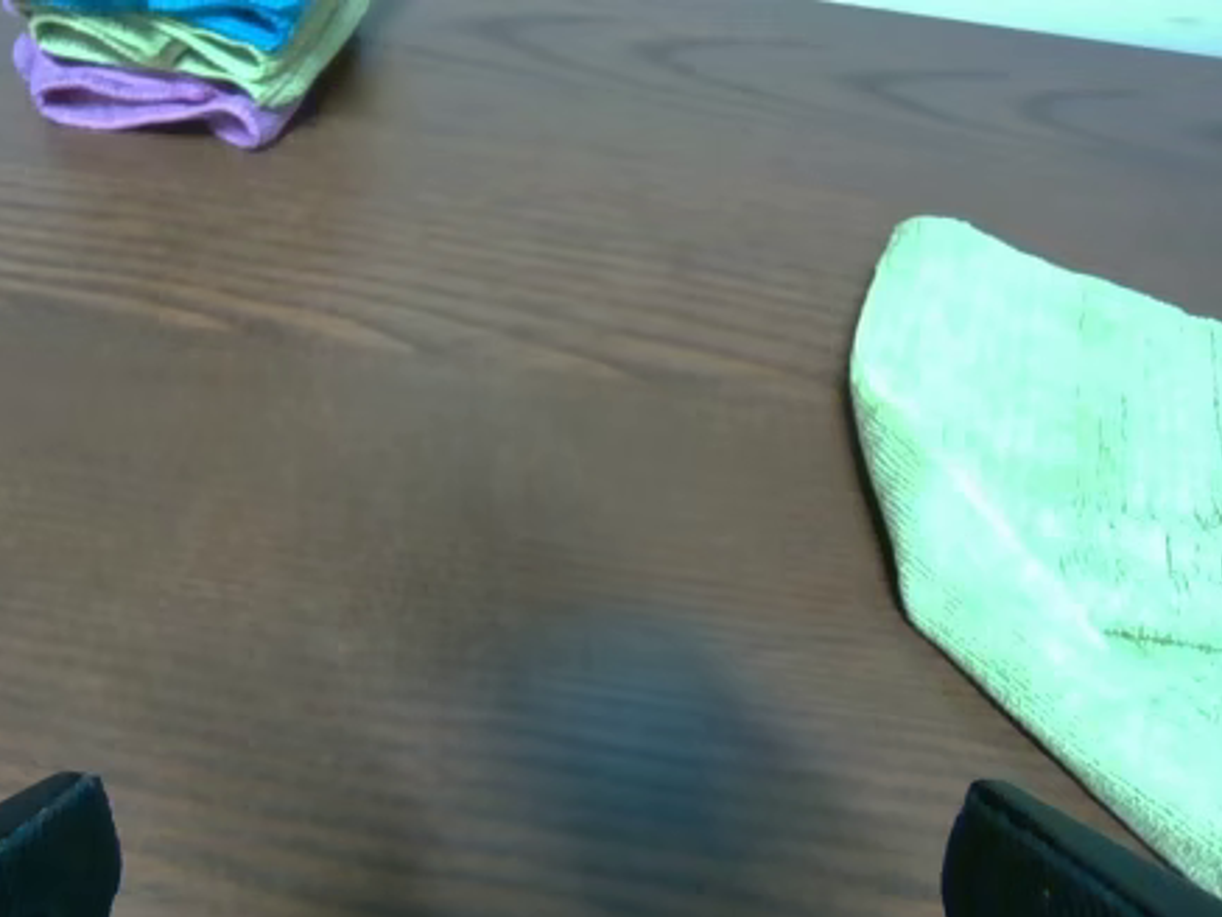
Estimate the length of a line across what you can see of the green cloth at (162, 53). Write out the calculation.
Physical size ≈ 11.0 cm
Edges: (52, 55), (337, 52)
Size in pixels = sqrt((337 - 52)^2 + (55 - 52)^2) = 285 px
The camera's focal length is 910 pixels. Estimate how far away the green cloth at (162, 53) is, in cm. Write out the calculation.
Distance from the camera = focal length * physical size / size in pixels = 910 * 11.0 / 285 = 35.1 cm
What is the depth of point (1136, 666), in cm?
25.2
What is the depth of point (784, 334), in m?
0.334
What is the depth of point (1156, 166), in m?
0.450
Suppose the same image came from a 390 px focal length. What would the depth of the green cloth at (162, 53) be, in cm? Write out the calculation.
Distance from the camera = focal length * physical size / size in pixels = 390 * 11.0 / 285 = 15.1 cm
